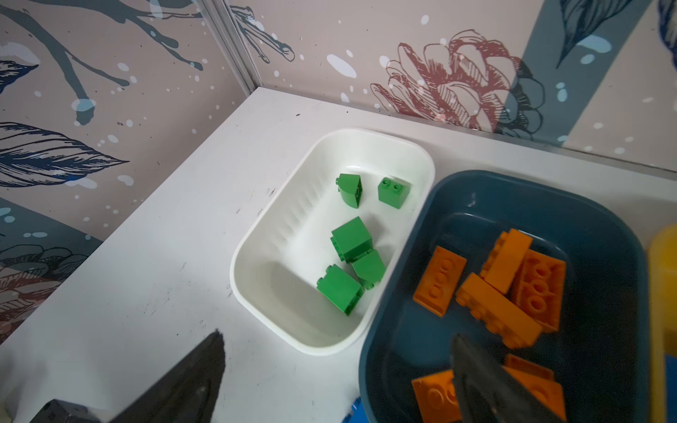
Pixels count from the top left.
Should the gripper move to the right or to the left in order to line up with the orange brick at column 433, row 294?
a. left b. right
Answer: b
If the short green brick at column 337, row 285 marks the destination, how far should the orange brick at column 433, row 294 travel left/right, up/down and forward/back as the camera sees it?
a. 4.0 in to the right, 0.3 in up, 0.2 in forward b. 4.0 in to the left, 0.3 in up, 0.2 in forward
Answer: b
